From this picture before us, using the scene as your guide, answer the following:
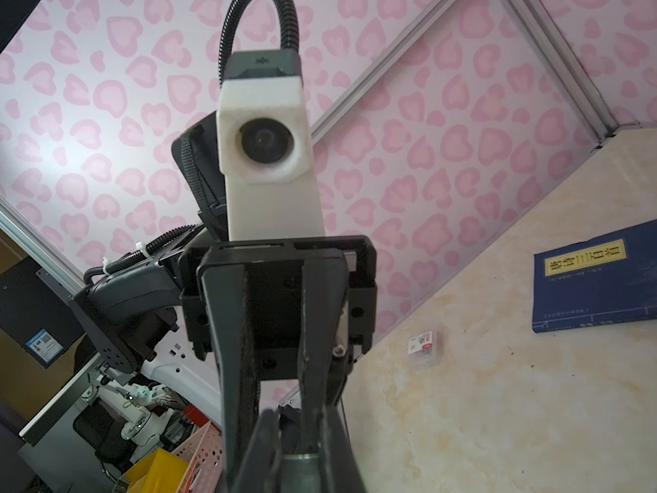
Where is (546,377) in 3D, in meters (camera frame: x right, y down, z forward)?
(0.258, 0.146, 0.435)

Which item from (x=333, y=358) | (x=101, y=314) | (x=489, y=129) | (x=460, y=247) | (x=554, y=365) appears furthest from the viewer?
(x=460, y=247)

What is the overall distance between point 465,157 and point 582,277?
34.2 centimetres

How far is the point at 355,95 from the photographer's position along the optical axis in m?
0.662

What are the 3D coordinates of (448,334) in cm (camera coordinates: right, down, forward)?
(20.1, 14.0, 60.3)

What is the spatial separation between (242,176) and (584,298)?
49.6 cm

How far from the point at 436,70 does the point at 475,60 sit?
3.05 inches

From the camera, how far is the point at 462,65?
0.700 metres

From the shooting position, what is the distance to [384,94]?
2.297 feet

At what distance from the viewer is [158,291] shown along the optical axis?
1.040 feet

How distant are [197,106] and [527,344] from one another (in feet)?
2.258

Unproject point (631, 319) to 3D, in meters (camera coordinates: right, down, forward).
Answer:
(0.334, 0.075, 0.413)

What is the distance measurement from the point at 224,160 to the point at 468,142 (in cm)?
72.2

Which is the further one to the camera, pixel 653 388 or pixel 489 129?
pixel 489 129

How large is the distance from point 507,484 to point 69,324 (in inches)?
36.09

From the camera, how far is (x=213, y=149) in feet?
0.693

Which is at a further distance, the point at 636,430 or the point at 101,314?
the point at 101,314

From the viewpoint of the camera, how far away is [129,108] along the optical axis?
65.2 cm

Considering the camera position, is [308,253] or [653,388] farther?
[653,388]

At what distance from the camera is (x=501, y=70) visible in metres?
0.709

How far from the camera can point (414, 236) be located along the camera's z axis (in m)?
0.782

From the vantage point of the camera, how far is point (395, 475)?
0.479m

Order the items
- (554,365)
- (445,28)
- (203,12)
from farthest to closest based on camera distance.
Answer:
(445,28), (203,12), (554,365)
